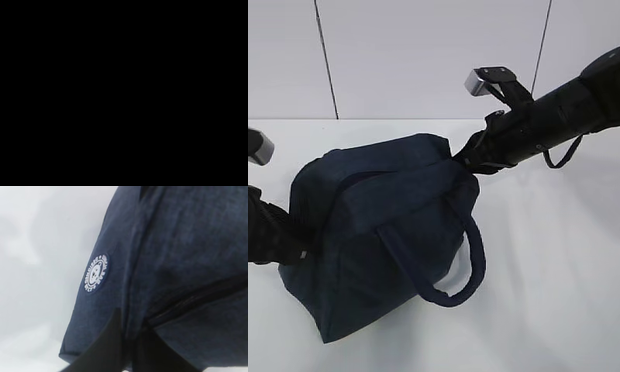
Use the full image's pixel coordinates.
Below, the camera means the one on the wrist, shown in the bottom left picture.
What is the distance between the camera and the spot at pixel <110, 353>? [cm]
7.2 centimetres
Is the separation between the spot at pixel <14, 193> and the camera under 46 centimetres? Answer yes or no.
yes
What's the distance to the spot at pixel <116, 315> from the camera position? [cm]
10.6 centimetres
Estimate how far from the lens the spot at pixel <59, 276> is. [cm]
22.3 centimetres
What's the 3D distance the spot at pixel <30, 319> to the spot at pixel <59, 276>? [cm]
5.5 centimetres
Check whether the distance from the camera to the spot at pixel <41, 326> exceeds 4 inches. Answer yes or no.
yes
